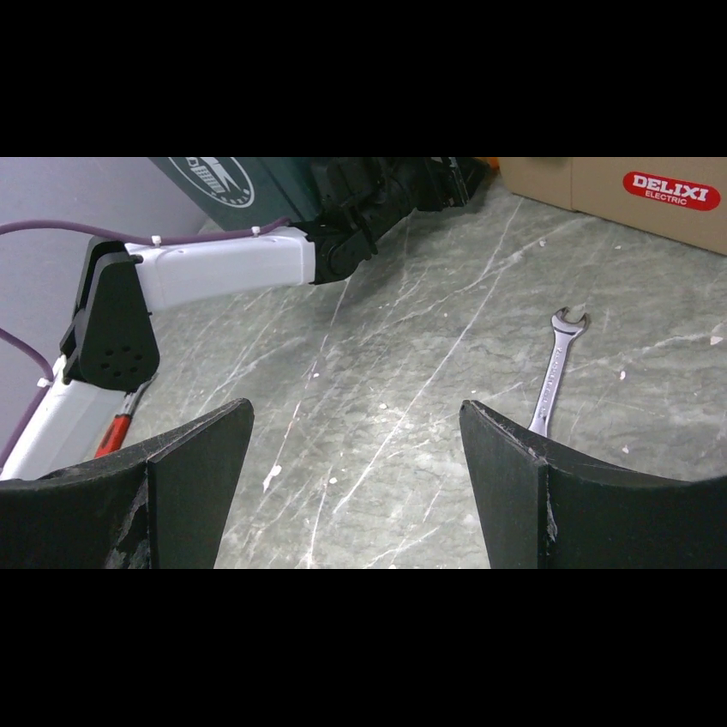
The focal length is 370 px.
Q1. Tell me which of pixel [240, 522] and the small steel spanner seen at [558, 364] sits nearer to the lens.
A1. The small steel spanner seen at [558, 364]

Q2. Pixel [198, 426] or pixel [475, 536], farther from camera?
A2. Pixel [475, 536]

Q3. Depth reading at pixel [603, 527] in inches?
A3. 2 inches

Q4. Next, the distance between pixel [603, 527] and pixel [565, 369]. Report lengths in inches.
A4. 13 inches

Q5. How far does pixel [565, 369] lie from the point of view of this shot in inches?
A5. 14 inches

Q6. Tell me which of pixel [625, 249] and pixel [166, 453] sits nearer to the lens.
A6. Pixel [166, 453]

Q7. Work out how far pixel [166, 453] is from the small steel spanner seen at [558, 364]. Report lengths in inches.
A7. 14 inches

